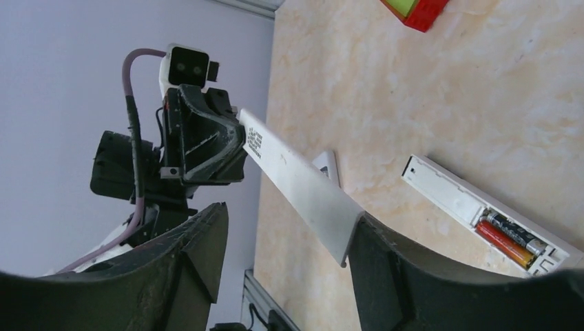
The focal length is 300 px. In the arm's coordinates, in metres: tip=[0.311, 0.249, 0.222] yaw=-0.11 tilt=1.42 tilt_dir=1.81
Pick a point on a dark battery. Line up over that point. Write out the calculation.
Dark battery: at (524, 238)
Going straight down, the gripper lands at: (307, 210)
Error right in the image ≈ 0.011 m
Error up in the image ≈ -0.009 m
Image right, in the arm's axes = (cos(yaw), sin(yaw)) = (cos(-0.11), sin(-0.11)) = (0.994, -0.110)
Image up, in the arm's axes = (-sin(yaw), cos(yaw)) = (0.110, 0.994)
Move = error right × image right + error up × image up = 0.011 × (0.994, -0.110) + (-0.009) × (0.110, 0.994) = (0.010, -0.010) m
Target = tip + move = (0.311, 0.249) + (0.010, -0.010) = (0.321, 0.239) m
Length of the move = √(0.010² + (-0.010)²) = 0.014 m
Lined up already (within 0.02 m)? 0.014 < 0.02, so yes
